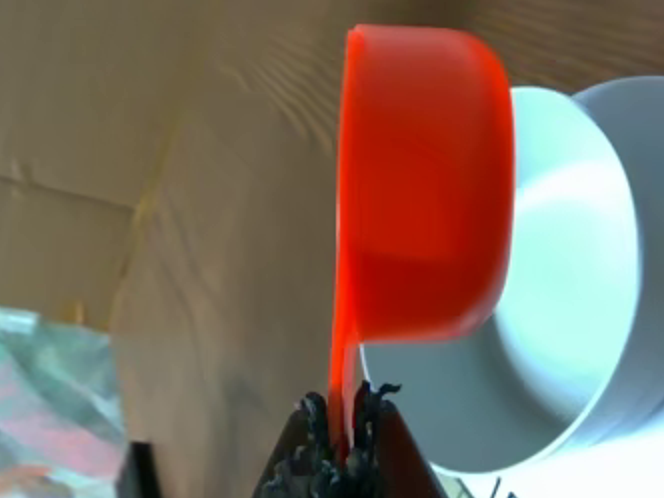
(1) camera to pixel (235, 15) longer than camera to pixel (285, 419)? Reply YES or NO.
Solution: YES
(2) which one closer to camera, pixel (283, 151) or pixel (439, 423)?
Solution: Pixel (439, 423)
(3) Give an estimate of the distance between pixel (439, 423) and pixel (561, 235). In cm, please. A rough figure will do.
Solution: 8 centimeters
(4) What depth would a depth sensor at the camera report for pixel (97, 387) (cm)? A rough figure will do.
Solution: 108 centimeters
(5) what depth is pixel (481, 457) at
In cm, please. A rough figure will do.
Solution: 20 centimeters
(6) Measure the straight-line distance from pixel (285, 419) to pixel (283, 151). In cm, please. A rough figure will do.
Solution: 23 centimeters
